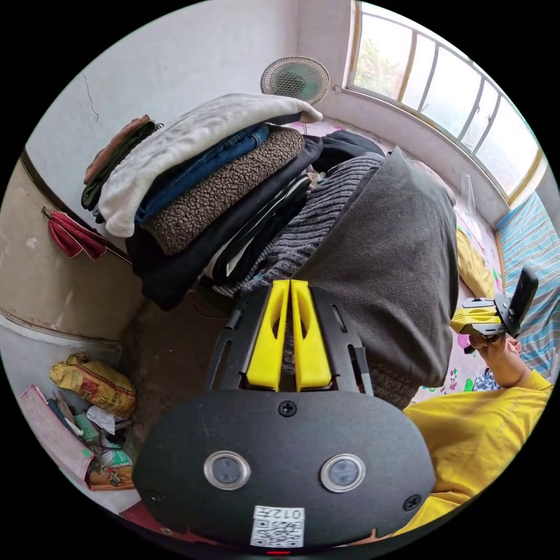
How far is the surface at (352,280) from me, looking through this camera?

7 inches

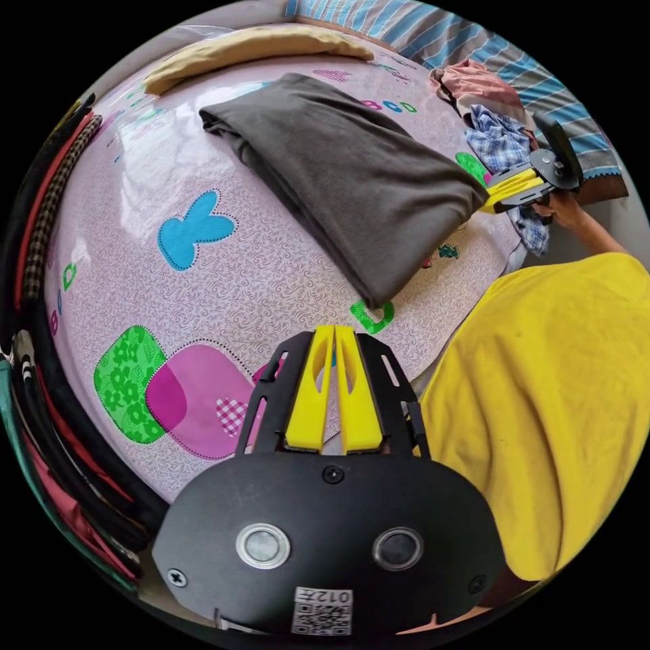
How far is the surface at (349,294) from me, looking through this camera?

8 inches

